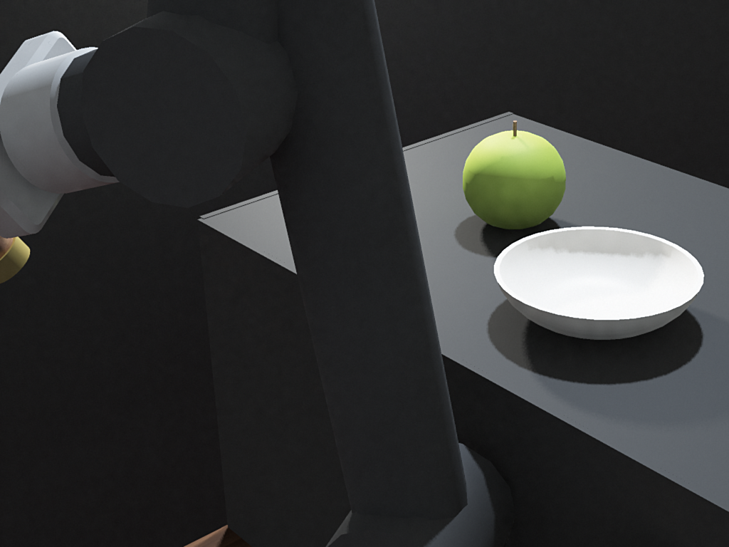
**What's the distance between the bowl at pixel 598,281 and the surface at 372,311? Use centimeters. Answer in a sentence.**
A straight line from the bowl at pixel 598,281 to the surface at 372,311 would be 23.4 cm long.

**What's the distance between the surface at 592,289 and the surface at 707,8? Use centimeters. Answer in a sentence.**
A straight line from the surface at 592,289 to the surface at 707,8 would be 86.7 cm long.

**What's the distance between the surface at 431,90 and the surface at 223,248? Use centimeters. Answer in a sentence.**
A straight line from the surface at 431,90 to the surface at 223,248 would be 46.8 cm long.

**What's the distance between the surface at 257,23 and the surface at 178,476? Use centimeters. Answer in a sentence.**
A straight line from the surface at 257,23 to the surface at 178,476 would be 77.8 cm long.

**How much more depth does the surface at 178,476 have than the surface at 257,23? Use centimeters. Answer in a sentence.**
The distance from the camera to the surface at 178,476 exceeds that to the surface at 257,23 by 70.5 cm.

